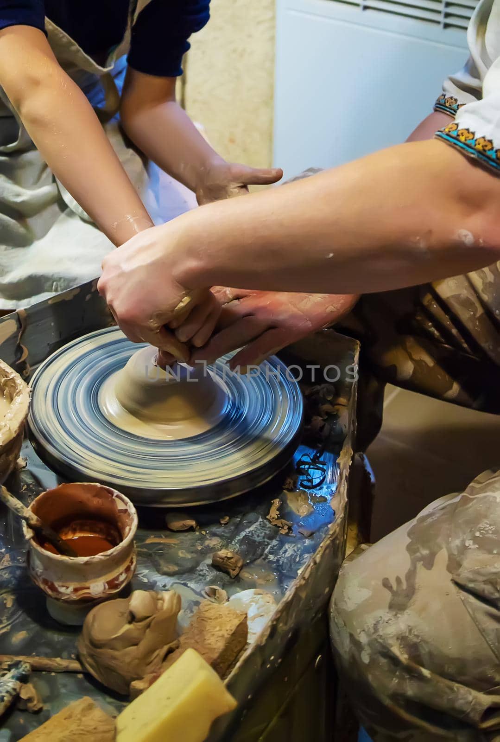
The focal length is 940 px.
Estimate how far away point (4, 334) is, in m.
0.945
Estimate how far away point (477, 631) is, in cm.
75.5
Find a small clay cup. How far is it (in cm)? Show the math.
Position in the image: (82, 571)
Edges: (69, 623), (92, 484)
Size in pixels = sqrt((92 - 69)^2 + (623 - 484)^2) = 141 px
Actual size: about 11.0 cm
Depth = focal length * actual size / size in pixels = 940 * 11.0 / 141 = 73.3 cm
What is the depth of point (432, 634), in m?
0.760
